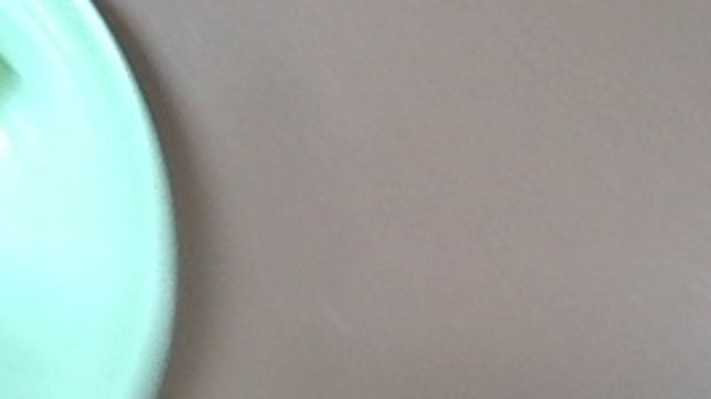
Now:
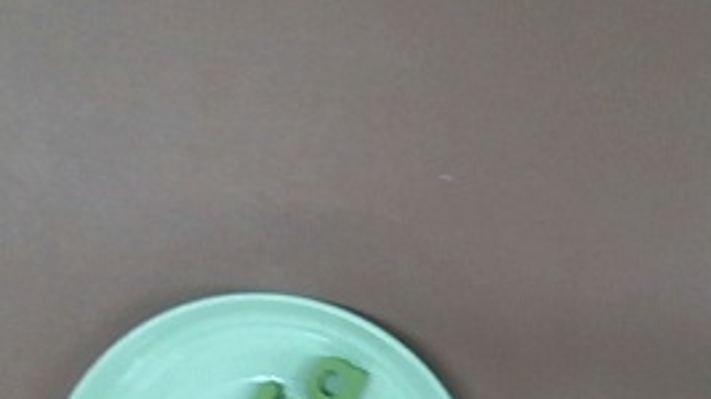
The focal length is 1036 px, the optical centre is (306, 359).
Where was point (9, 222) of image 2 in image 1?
out of view
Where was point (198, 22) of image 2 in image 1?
out of view
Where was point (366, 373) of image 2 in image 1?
[26, 48]
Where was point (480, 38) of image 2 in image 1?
out of view
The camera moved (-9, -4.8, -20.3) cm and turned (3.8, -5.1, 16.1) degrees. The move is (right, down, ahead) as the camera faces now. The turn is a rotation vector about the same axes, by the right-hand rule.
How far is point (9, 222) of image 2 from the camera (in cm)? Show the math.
Match in image 1: out of view, so can't triangulate
Depth by eye: about 48.1 cm
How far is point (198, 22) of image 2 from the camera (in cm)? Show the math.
Match in image 1: out of view, so can't triangulate
Depth by eye: about 46.3 cm
